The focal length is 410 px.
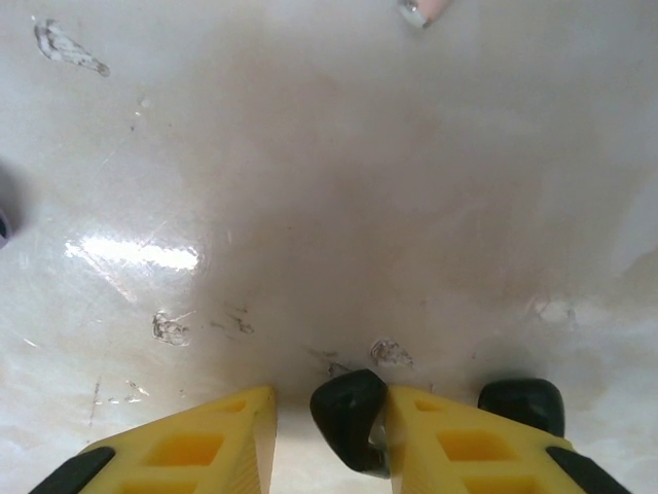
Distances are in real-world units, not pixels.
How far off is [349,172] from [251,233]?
0.071ft

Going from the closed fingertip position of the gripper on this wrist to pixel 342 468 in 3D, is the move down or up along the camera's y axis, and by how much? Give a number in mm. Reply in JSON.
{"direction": "down", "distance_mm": 19}

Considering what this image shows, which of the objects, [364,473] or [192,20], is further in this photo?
[364,473]

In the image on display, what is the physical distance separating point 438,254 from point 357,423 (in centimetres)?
4.0

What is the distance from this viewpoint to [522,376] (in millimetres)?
89

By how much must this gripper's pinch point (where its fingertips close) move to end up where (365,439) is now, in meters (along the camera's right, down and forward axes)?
(0.007, 0.006, -0.004)

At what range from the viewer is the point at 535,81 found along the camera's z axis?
0.218ft

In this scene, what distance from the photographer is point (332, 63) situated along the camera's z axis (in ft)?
0.215

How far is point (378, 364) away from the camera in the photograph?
0.289ft

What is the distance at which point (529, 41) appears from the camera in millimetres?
64

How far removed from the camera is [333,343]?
0.282 feet

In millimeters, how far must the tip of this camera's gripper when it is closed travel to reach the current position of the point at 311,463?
19

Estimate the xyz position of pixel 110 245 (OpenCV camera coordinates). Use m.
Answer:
(-0.042, -0.001, 0.077)

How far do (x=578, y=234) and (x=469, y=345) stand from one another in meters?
0.031

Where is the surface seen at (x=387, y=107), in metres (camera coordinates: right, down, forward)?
(0.010, -0.024, 0.068)

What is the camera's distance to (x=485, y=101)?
6.8 centimetres

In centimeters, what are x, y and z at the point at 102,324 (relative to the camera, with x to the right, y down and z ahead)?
(-4.8, 1.5, 8.4)

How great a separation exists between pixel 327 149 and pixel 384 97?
0.042 ft

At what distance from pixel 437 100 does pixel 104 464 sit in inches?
3.06

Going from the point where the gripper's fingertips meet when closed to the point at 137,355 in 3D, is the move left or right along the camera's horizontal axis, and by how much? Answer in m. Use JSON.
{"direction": "left", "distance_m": 0.042}

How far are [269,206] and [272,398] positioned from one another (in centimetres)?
4.3

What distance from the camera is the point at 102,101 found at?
6.7 cm

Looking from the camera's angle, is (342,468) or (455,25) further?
(342,468)

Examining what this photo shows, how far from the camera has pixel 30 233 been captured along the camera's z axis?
7.6cm

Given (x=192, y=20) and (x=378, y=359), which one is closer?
(x=192, y=20)
